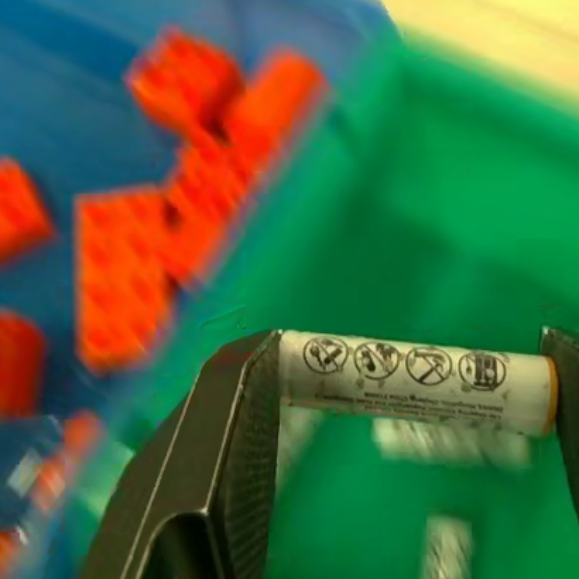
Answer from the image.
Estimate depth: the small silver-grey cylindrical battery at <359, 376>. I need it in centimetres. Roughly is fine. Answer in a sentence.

Looking through the camera, the small silver-grey cylindrical battery at <359, 376> is about 10cm away.

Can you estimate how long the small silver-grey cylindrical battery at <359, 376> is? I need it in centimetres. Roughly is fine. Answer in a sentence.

The maximum extent of the small silver-grey cylindrical battery at <359, 376> is roughly 5cm.

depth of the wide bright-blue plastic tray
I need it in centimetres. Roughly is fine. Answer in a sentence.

Looking through the camera, the wide bright-blue plastic tray is about 23cm away.

